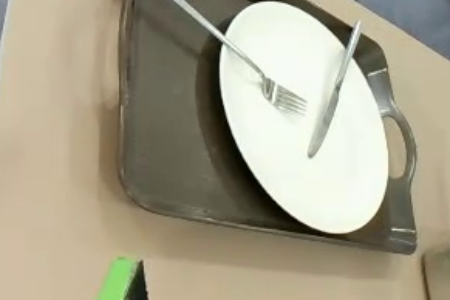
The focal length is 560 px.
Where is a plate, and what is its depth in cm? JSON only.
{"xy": [305, 119], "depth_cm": 58.5}
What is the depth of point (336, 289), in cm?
54.3
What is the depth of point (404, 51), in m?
0.851
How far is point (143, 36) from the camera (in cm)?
47.5
